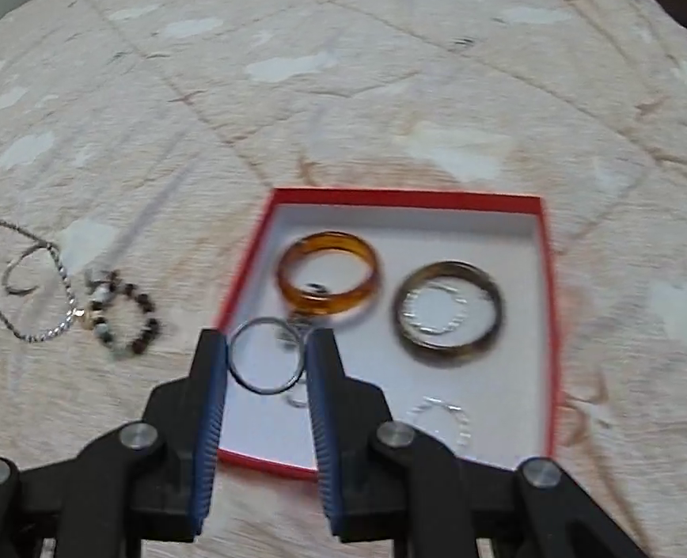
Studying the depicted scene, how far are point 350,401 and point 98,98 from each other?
655mm

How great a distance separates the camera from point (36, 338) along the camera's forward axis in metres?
0.341

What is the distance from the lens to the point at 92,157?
0.486m

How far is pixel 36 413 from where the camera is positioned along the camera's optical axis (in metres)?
0.300

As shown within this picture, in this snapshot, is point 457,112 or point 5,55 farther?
point 5,55

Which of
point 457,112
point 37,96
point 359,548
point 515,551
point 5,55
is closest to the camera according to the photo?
point 515,551

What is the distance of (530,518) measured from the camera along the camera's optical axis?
0.064m

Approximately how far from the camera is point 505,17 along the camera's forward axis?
1.896ft

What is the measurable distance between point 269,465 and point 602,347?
212 millimetres

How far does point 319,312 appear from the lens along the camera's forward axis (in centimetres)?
32.4

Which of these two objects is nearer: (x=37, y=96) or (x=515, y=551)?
(x=515, y=551)

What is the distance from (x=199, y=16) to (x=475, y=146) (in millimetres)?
592

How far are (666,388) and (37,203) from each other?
0.590 metres

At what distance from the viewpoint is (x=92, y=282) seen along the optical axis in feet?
1.205

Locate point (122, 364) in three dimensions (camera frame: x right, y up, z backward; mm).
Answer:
(-156, -65, -320)

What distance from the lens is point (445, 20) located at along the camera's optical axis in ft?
1.949

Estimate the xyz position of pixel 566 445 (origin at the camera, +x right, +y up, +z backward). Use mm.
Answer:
(132, -99, -253)

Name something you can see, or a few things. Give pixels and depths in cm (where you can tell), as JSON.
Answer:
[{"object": "silver ring", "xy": [265, 346]}, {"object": "amber bangle", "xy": [328, 285]}, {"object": "red-rimmed white box", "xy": [546, 316], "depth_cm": 28.9}, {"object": "dark bangle", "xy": [447, 324]}]
